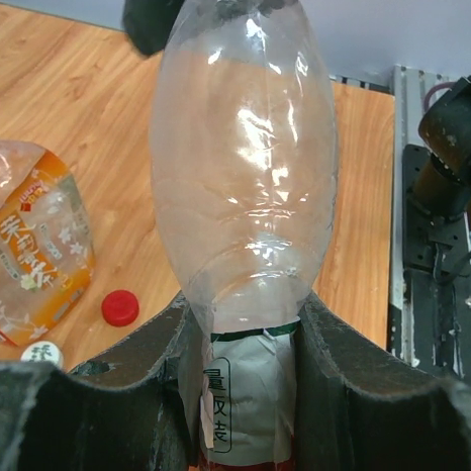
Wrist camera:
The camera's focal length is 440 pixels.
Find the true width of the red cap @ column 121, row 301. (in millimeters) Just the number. 32
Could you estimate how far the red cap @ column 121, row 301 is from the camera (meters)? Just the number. 0.38
